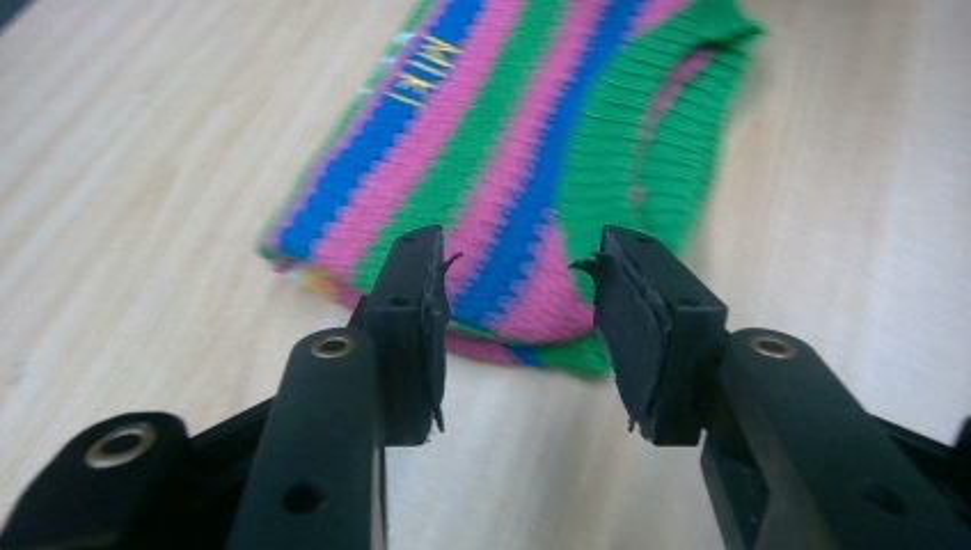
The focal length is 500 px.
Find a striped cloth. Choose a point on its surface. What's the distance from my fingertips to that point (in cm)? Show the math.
Where the fingertips would meet: at (530, 284), depth ≈ 11.2 cm
Striped cloth: at (527, 131), depth ≈ 16.3 cm
Forward = object depth - fingertip depth = 16.3 - 11.2 = 5.1 cm
Right of the fingertips ≈ 0.4 cm
Down from the fingertips ≈ -4.9 cm
Total distance = √(forward² + right² + down²) = √(5.1² + 0.4² + (-4.9)²) = 7.1 cm
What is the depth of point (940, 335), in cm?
12.8
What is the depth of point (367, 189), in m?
0.155
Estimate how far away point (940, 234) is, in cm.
13.9
